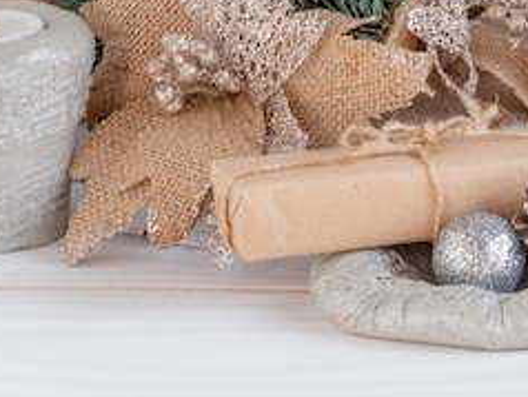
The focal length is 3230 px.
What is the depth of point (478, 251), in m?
1.103
